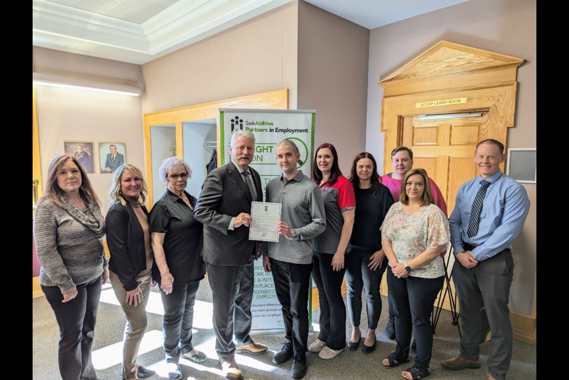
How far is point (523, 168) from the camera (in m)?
3.162
